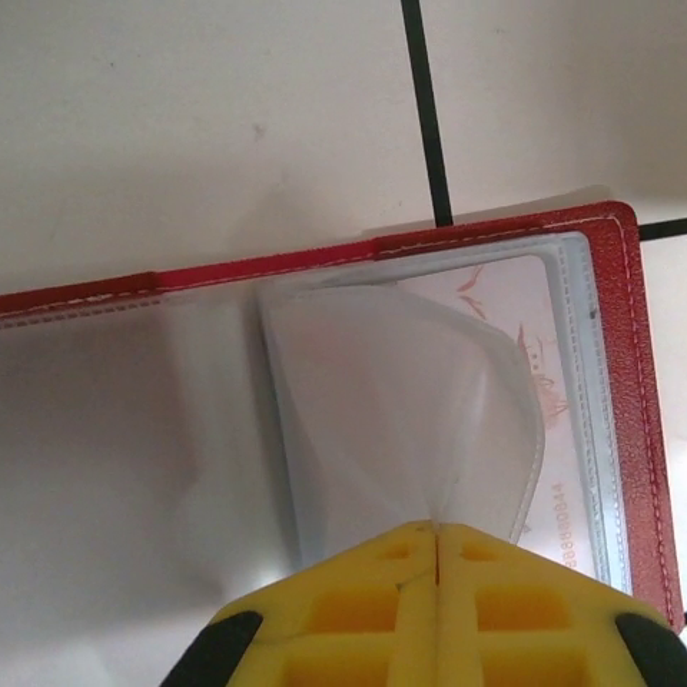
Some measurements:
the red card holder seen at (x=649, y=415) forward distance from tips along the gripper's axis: 47 mm
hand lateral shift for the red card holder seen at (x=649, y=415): 53 mm to the right
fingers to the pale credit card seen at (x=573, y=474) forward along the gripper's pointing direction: 38 mm
